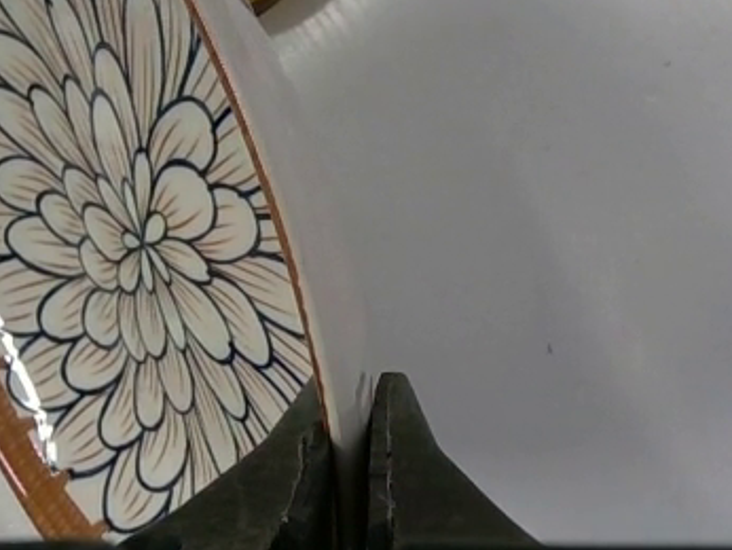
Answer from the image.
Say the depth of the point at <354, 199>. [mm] Maybe 330 mm.
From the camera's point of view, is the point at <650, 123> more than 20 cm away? Yes
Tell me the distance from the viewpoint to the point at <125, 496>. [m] Approximately 0.233 m.
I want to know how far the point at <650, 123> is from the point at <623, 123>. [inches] Best guess: 0.4 in.
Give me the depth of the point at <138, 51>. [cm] Depth: 17.6 cm.
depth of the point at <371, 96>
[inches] It's about 12.5 in away.
